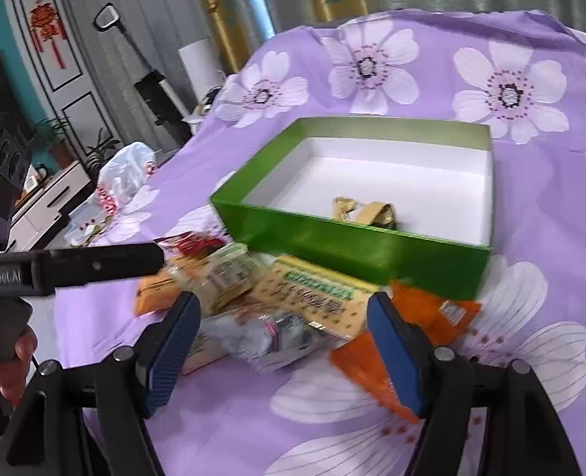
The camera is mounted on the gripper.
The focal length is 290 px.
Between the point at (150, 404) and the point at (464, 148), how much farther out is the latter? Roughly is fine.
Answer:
The point at (464, 148) is farther from the camera than the point at (150, 404) by 227 mm.
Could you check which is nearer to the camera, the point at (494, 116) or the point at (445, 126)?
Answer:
Depth-wise, of the point at (494, 116) and the point at (445, 126), the nearer is the point at (445, 126).
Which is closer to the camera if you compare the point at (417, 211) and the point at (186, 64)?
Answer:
When the point at (417, 211) and the point at (186, 64) are compared by distance to the camera, the closer is the point at (417, 211).
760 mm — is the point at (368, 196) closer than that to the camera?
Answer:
Yep.
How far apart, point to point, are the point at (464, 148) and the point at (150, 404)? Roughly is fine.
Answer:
The segment joining the point at (464, 148) and the point at (150, 404) has a length of 371 mm.
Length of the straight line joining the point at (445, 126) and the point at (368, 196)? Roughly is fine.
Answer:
The vector from the point at (445, 126) to the point at (368, 196) has a length of 131 mm.
